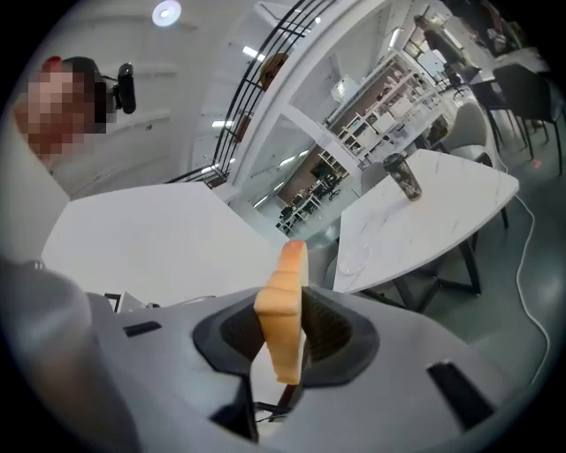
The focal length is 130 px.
<question>If you measured straight from the point at <265, 192> to the point at <387, 204> with a ruler, what would you get? In metres, please. A rough figure will do.</question>
<answer>5.3 m</answer>
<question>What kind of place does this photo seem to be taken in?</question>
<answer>It seems to be a large, open indoor workspace, like an office or lab.</answer>
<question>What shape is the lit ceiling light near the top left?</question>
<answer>Round.</answer>
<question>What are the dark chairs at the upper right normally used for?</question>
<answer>They are normally used for sitting on.</answer>
<question>Find the distance between the spot located at <357, 258> and the camera. In metres, please. A rough figure will do.</question>
<answer>0.5 m</answer>
